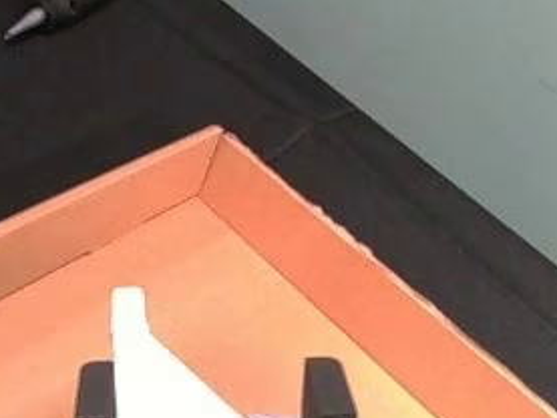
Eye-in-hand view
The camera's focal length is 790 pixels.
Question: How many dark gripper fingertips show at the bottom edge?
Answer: Two fingertips

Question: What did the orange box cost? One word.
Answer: Unknown

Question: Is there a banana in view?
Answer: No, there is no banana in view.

Question: Depth to the box floor near column 13, row 386, please. Measure in centimeters. Digits only.
Answer: 26.6

